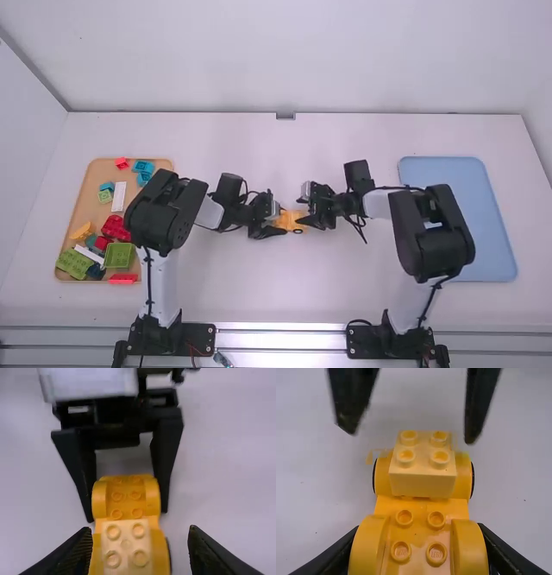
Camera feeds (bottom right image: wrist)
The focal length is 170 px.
### Judging by the image, how wide do you think the pale yellow block near x=422, y=481 is? Tell me briefly.
That'd be about 3.3cm.

### depth from camera for the pale yellow block near x=422, y=481
Tell me briefly.
That's 8.4cm.

